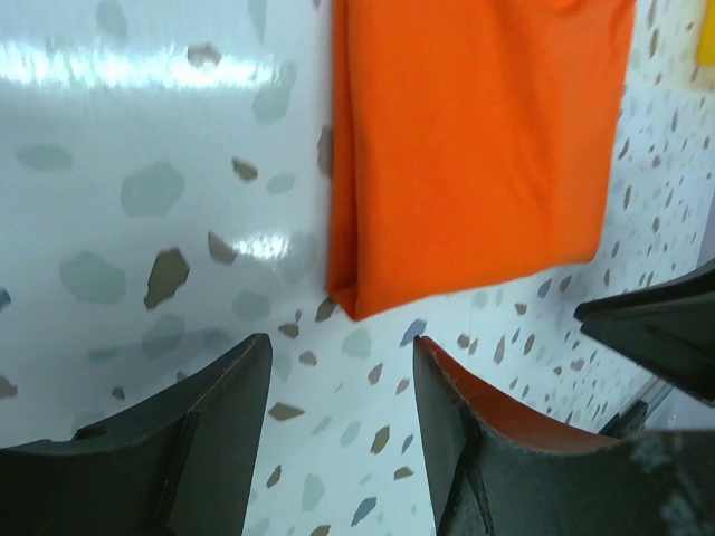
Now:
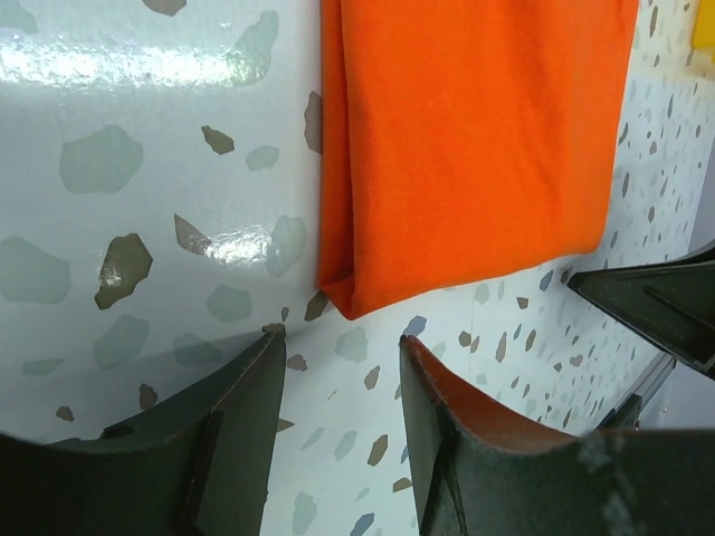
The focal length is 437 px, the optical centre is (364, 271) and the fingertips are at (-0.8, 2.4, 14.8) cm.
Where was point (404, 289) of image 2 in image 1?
[405, 295]
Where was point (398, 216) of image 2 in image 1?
[399, 231]
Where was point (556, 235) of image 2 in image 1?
[552, 246]
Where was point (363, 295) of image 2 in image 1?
[367, 300]
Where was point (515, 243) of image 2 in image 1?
[511, 254]
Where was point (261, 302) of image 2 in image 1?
[278, 305]
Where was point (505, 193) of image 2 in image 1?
[497, 211]
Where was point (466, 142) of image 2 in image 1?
[461, 166]
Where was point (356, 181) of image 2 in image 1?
[360, 204]
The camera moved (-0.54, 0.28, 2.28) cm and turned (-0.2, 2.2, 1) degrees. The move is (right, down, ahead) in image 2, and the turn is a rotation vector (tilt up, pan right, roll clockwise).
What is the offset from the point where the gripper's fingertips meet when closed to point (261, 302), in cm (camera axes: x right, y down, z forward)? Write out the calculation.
Same point in image 1: (278, 305)
Lens distortion: small
With the camera's turn undone = (278, 305) rotated by (0.2, -2.2, -1) degrees = (261, 305)
Shift in y = 305 - 302 = 3 px, too small to triangulate
Depth by eye ~ 14.5 cm
Right of the camera = (x - centre x) * depth / focal length = (261 - 364) * 14.5 / 437 = -3.4 cm
Down from the camera = (y - centre y) * depth / focal length = (302 - 271) * 14.5 / 437 = 1.0 cm
Offset = (right, down, depth) - fingertips = (-3.4, 1.0, 14.5) - (-0.8, 2.4, 14.8) = (-2.6, -1.4, -0.3) cm
Would the fingertips close on that exact spot? maybe
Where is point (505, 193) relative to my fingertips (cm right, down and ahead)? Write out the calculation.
Same point in image 1: (497, 211)
Lens distortion: small
With the camera's turn undone = (497, 211) rotated by (0.2, -2.2, -1) degrees = (478, 208)
Shift in x = 478 - 505 = -27 px
Pixels from centre = 478 - 364 = 114 px
Depth = (focal length * move right - pixels from centre * move ahead) / shift = (437 * (-0.54) - 114 * 2.28) / (-27) = (-235.98 - 259.92) / (-27) = -495.9 / (-27) = 18.4 cm
Right of the camera = (x - centre x) * depth / focal length = (505 - 364) * 18.4 / 437 = 5.9 cm
Down from the camera = (y - centre y) * depth / focal length = (193 - 271) * 18.4 / 437 = -3.3 cm
Offset = (right, down, depth) - fingertips = (5.9, -3.3, 18.4) - (-0.8, 2.4, 14.8) = (6.7, -5.7, 3.6) cm
Would the fingertips close on that exact spot? no
